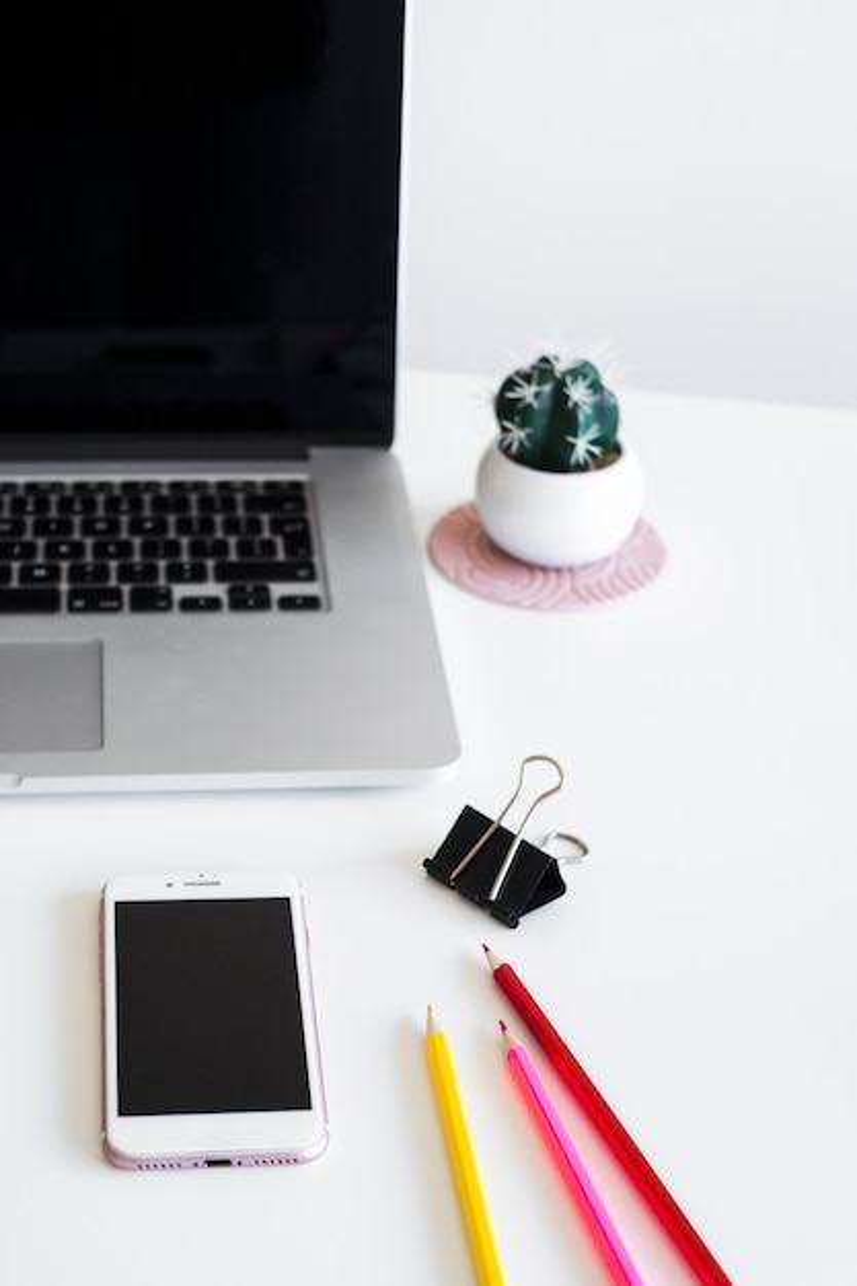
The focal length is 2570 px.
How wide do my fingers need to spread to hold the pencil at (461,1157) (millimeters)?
7 millimetres
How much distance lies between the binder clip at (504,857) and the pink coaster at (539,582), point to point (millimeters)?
174 millimetres
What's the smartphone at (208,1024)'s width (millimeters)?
68 millimetres
